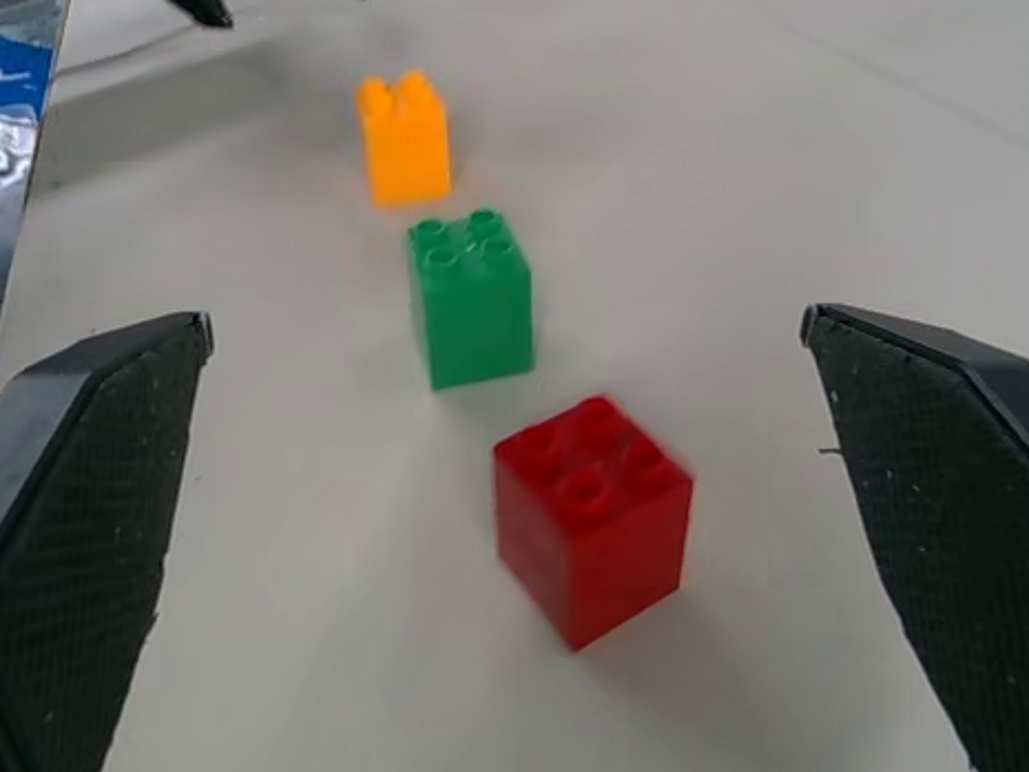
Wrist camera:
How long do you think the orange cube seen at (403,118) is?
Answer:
1.8 inches
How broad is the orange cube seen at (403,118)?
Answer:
1.2 inches
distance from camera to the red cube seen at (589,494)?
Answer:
6.8 inches
